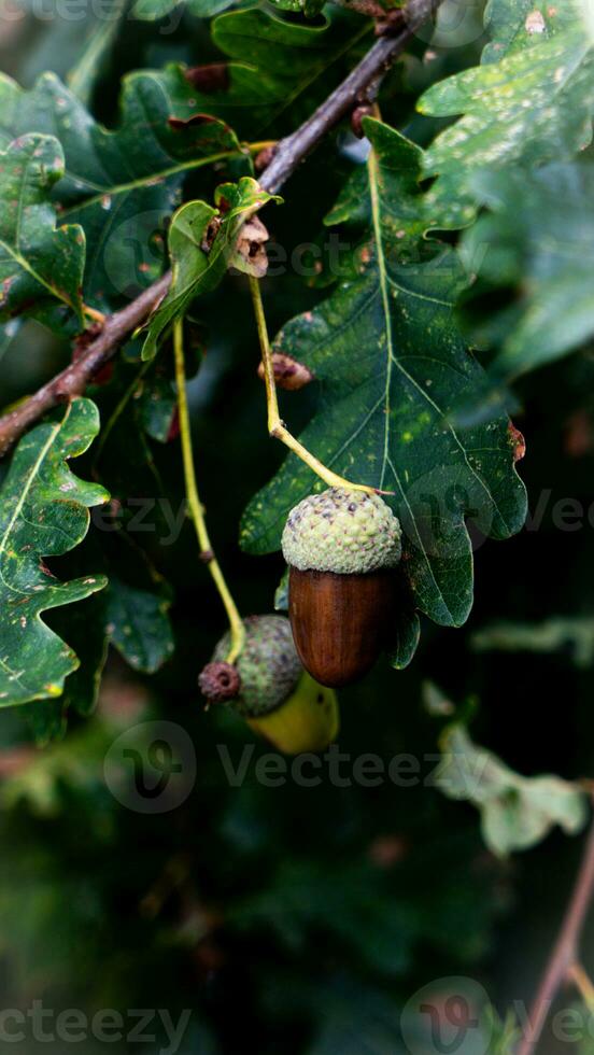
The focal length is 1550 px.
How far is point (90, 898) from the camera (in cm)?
36.6
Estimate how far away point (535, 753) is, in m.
0.360
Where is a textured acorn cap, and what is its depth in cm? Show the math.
Position in the image: (342, 533)
Edges: (283, 533), (400, 533)
Span in the image = 400 - 283 = 117 px
Physical span: about 1.6 cm
Depth = focal length * physical span / span in the image = 1550 * 1.6 / 117 = 21.2 cm
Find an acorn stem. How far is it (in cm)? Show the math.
Position in the image: (196, 500)
Edges: (173, 325), (235, 661)
Span in the image = sqrt((235 - 173)^2 + (661 - 325)^2) = 342 px
Physical span: about 5.3 cm
Depth = focal length * physical span / span in the image = 1550 * 5.3 / 342 = 24.0 cm
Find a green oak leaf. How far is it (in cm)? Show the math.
Position in the image: (400, 406)
Edges: (370, 122), (409, 656)
Span in the image = sqrt((409 - 370)^2 + (656 - 122)^2) = 535 px
Physical span: about 7.7 cm
Depth = focal length * physical span / span in the image = 1550 * 7.7 / 535 = 22.3 cm
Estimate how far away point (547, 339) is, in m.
0.150
